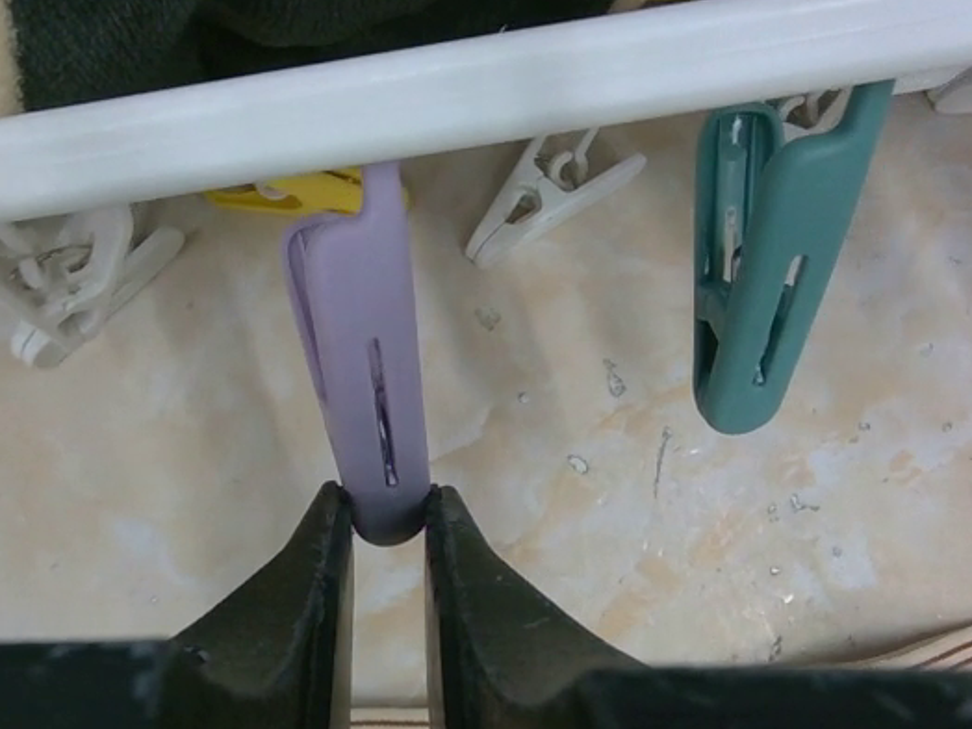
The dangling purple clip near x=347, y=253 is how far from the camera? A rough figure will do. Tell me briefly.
Approximately 123 millimetres.
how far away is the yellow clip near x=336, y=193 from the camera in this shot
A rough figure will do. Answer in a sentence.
It's about 124 millimetres away.
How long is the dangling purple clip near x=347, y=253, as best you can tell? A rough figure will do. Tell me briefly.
56 millimetres.
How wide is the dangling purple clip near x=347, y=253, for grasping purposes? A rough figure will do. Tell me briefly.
18 millimetres
